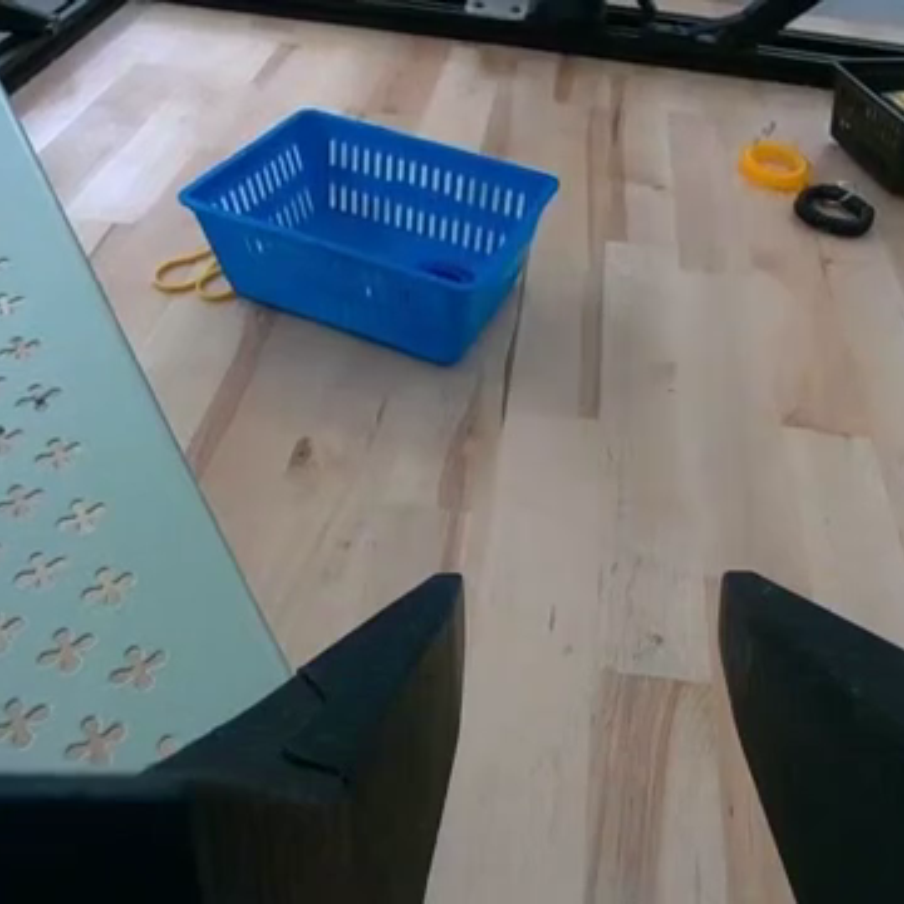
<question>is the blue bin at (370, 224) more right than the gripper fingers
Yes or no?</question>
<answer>no</answer>
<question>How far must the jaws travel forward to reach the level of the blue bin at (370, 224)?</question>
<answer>The blue bin at (370, 224) lies ahead of the gripper tips, along the gripper axis, by 0.376 meters.</answer>
